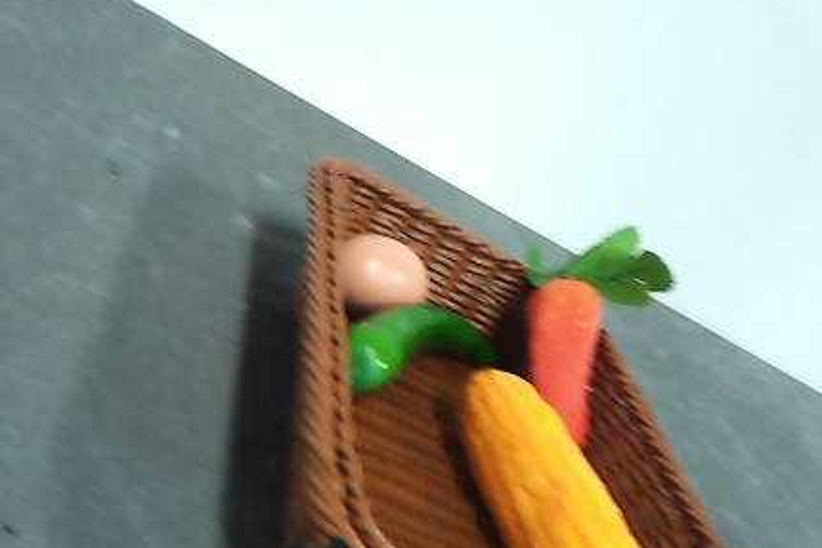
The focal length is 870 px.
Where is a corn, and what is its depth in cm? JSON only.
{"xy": [564, 514], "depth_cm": 33.2}
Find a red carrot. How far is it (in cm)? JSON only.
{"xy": [564, 352], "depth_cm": 43.7}
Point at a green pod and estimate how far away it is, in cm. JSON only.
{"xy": [406, 344], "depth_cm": 39.4}
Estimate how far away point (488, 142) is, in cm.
76.1
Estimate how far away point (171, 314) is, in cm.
37.9
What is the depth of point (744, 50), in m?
0.726
